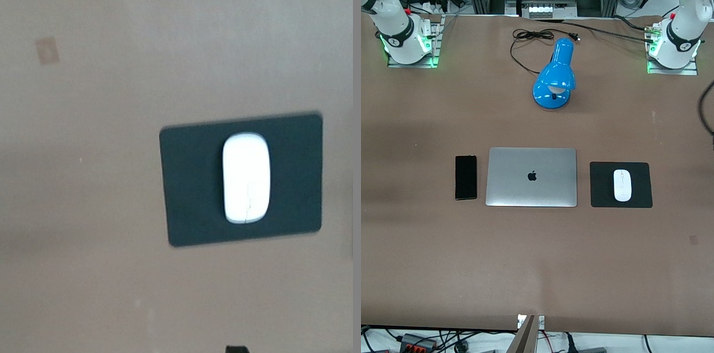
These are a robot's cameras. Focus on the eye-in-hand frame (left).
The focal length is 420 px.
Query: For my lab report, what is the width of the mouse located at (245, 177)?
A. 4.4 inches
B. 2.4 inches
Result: B
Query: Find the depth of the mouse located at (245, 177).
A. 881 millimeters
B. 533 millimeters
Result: B
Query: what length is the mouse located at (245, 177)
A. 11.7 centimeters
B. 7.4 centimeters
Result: A
